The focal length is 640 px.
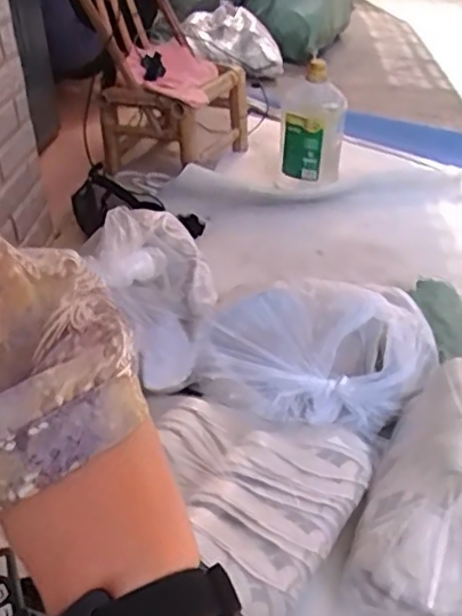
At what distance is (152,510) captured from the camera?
0.252 meters

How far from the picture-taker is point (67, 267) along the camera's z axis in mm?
284

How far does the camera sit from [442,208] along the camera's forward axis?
5.653 feet

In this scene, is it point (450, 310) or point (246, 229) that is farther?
point (246, 229)

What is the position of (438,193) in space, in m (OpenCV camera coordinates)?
(0.566, -0.312, 1.747)

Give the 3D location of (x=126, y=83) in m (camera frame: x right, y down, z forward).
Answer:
(-0.276, -0.590, 1.716)

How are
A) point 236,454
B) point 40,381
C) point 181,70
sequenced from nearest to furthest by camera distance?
point 40,381, point 236,454, point 181,70

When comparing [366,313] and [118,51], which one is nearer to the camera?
[366,313]

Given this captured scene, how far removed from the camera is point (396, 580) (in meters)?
0.729

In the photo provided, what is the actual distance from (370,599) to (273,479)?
7.14 inches

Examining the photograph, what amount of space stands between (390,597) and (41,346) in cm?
63.3

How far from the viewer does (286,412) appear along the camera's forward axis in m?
0.924

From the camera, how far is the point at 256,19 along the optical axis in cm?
270.6

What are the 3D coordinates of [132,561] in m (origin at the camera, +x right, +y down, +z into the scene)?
(-0.037, 0.095, 0.240)

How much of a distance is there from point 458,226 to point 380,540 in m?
1.113

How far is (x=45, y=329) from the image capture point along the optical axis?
258 millimetres

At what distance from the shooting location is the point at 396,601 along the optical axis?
2.424ft

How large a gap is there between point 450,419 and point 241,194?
0.986m

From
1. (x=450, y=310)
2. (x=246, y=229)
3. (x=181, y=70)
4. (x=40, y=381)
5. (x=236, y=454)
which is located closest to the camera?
(x=40, y=381)

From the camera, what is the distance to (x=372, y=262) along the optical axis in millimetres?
1481

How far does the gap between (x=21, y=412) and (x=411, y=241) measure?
148.7cm

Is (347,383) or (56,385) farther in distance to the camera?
(347,383)

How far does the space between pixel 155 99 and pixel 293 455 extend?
118.9cm
